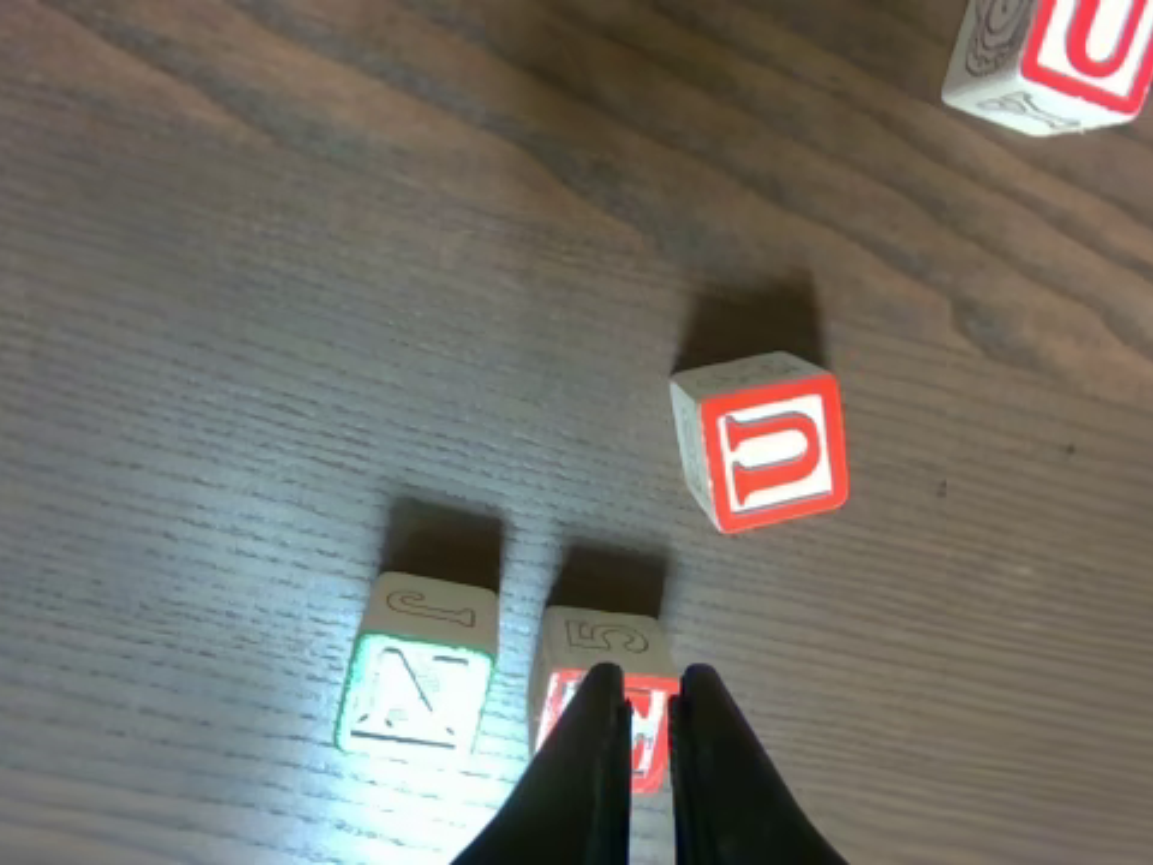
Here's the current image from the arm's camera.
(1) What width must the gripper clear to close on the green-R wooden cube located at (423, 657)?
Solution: 2.9 cm
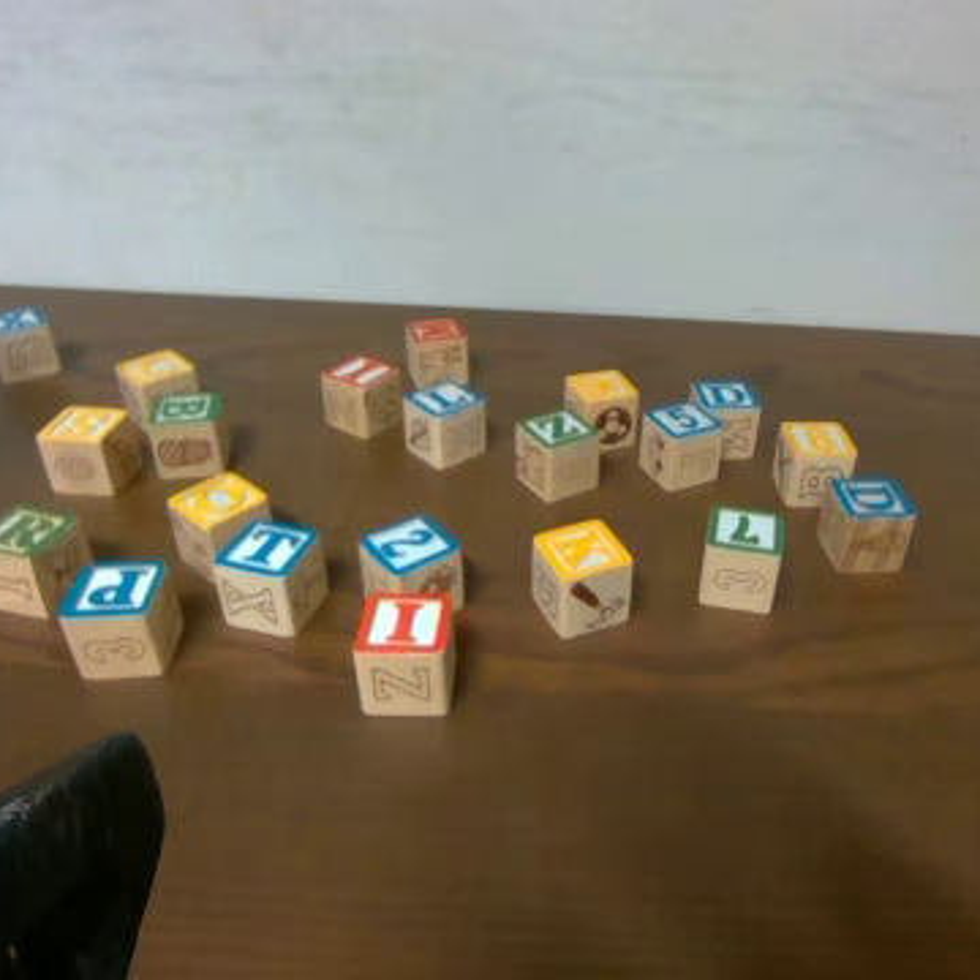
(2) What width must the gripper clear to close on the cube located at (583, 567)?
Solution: 4.0 cm
